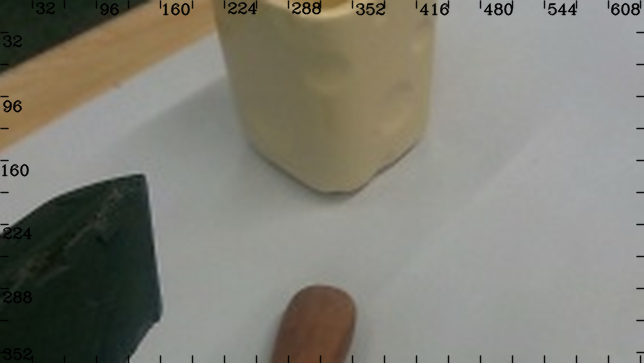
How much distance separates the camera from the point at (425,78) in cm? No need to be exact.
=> 30
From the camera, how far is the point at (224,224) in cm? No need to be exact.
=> 32
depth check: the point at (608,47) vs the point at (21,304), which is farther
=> point at (608,47)
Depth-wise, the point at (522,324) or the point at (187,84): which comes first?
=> point at (522,324)
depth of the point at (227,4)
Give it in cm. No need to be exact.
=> 27
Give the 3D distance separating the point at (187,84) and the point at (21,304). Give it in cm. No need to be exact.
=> 34
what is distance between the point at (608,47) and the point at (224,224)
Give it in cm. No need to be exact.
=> 27
